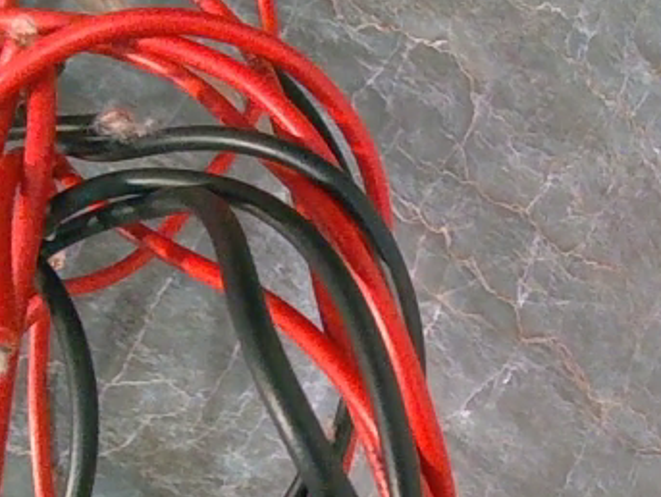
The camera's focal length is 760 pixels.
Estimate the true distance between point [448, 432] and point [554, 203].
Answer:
The distance is about 6.3 cm.
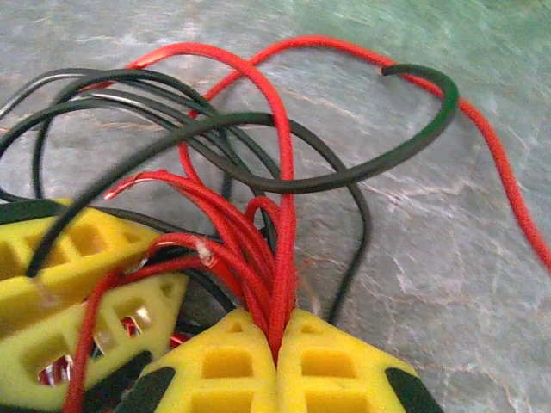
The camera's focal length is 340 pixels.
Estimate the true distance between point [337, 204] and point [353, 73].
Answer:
The distance is about 4.8 cm.
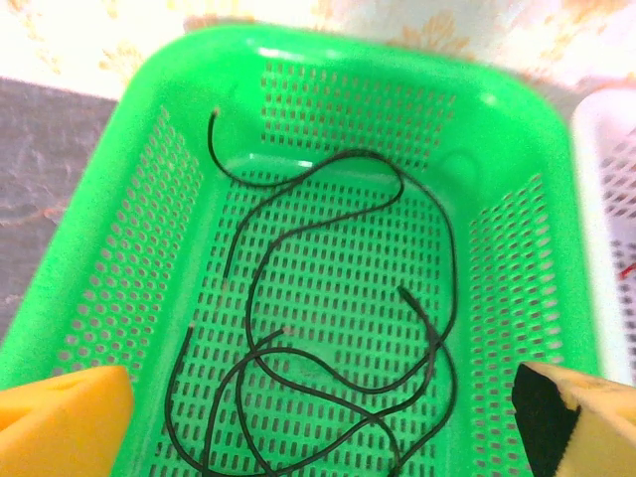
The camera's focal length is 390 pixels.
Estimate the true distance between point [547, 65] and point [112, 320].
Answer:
The distance is about 29.9 cm.
